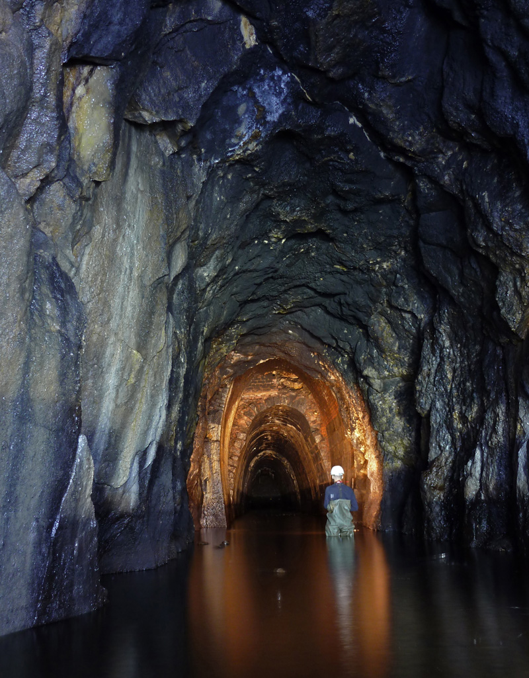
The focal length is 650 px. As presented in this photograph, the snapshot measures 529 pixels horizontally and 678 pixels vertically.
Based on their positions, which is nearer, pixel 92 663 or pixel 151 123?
pixel 92 663

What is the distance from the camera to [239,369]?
15.6m

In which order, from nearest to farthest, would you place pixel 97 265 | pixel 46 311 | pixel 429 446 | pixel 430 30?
pixel 46 311, pixel 97 265, pixel 430 30, pixel 429 446

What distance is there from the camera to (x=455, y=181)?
8.38m

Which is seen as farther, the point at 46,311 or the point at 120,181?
the point at 120,181

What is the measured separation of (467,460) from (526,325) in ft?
8.03

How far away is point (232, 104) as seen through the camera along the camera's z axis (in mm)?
7648

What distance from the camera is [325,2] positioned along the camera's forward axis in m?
6.56

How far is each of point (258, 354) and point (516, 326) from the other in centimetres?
818

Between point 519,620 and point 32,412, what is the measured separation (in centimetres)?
341

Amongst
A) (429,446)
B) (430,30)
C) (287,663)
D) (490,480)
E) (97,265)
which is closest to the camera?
(287,663)

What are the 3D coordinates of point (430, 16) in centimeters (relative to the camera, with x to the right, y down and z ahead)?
(179, -348, 700)

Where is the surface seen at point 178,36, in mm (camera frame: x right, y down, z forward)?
(-847, -2995, 6398)

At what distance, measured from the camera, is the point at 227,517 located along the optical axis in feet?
57.9

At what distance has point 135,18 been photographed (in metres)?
5.15

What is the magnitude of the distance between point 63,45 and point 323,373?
11202 mm

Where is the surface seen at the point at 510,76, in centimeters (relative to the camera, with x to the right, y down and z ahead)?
(248, -265, 654)

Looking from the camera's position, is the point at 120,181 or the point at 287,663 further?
the point at 120,181

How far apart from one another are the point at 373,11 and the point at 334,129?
1.83 m

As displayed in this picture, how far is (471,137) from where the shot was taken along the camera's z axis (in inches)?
298

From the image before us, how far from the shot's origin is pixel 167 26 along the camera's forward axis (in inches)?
241

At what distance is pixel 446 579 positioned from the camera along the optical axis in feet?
19.1

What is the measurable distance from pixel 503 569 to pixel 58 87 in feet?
18.9
